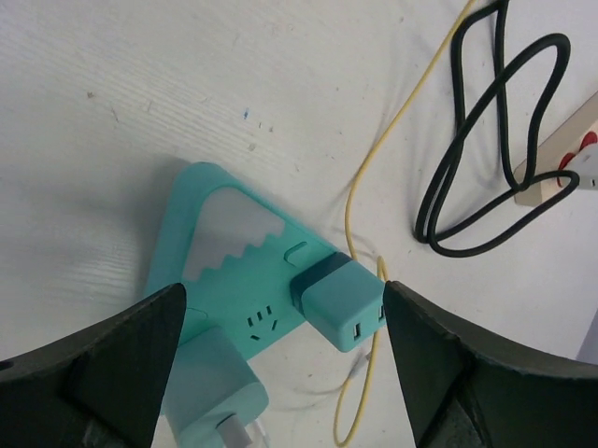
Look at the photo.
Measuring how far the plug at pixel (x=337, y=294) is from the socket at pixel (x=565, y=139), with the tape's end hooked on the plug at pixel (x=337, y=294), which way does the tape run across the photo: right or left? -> right
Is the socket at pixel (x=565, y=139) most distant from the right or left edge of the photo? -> left
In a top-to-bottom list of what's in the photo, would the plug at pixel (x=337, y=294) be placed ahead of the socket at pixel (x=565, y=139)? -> no
